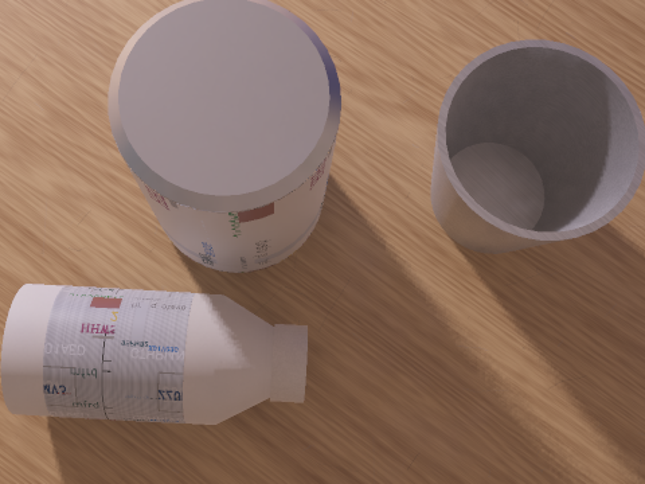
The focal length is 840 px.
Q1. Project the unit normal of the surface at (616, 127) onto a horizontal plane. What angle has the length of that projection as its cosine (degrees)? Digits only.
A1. 9

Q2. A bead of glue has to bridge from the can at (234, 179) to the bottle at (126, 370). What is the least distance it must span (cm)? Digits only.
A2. 1.3

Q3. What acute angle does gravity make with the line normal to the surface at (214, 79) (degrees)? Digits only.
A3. 0

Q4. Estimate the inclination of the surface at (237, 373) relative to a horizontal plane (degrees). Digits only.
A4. 34

